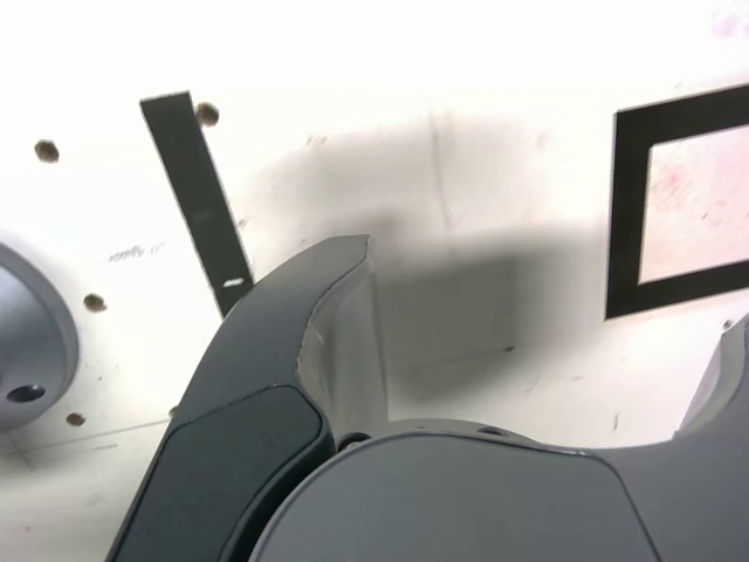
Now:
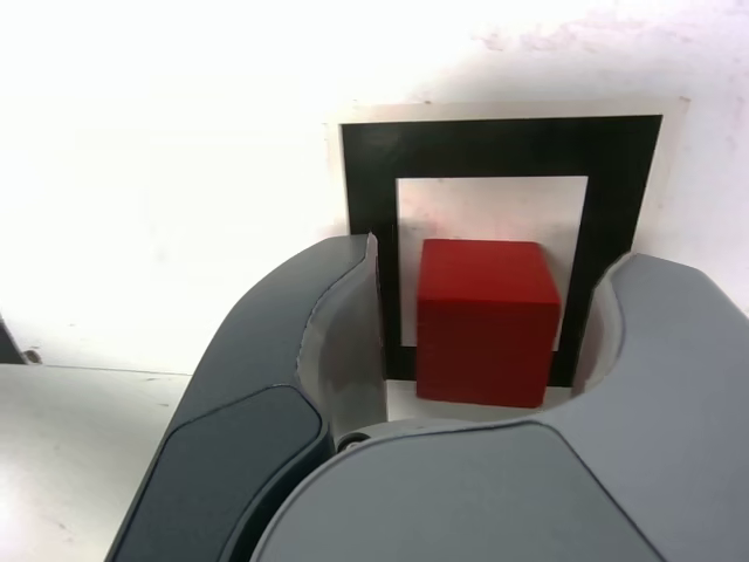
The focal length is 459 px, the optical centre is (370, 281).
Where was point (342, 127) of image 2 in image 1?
[615, 114]
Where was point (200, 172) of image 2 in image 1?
[499, 170]
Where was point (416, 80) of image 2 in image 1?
[672, 70]
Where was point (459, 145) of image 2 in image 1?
[696, 113]
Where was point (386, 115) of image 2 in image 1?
[649, 99]
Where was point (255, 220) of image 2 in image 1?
[538, 202]
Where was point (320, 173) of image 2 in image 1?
[595, 153]
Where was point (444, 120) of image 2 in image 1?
[688, 96]
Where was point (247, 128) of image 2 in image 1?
[544, 127]
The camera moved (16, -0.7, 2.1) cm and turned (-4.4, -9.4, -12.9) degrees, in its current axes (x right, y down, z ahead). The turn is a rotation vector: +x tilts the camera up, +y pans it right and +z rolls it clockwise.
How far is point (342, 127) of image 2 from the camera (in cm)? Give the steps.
Match in image 1: (615, 114)
Lens distortion: small
With the camera's turn undone = (615, 114) rotated by (4.4, 9.4, 12.9) degrees = (773, 128)
Parallax in x = 773 - 342 = 431 px
Pixels from centre = 773 - 370 = 403 px
Depth = (focal length * move right - pixels from centre * move ahead) / parallax = (459 * 16 - 403 * 2.1) / 431 = (7344 - 846.3) / 431 = 6497.7 / 431 = 15.1 cm
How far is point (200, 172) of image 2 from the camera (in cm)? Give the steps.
Match in image 1: (499, 170)
Lens distortion: small
With the camera's turn undone = (499, 170) rotated by (4.4, 9.4, 12.9) degrees = (616, 167)
Parallax in x = 616 - 200 = 416 px
Pixels from centre = 616 - 370 = 246 px
Depth = (focal length * move right - pixels from centre * move ahead) / parallax = (459 * 16 - 246 * 2.1) / 416 = (7344 - 516.6) / 416 = 6827.4 / 416 = 16.4 cm
